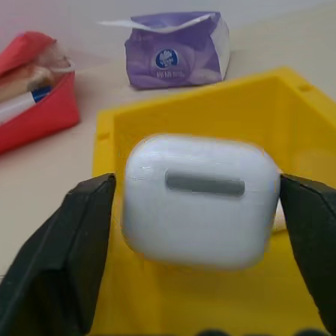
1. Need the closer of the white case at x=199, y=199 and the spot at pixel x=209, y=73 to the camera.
The white case at x=199, y=199.
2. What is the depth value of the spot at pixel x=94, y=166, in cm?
13.8 cm.
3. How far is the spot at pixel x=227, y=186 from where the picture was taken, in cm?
9.4 cm.
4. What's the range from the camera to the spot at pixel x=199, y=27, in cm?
31.7 cm.
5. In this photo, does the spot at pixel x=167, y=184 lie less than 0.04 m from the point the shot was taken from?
No.
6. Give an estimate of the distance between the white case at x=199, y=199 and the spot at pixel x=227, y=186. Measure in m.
0.010 m.
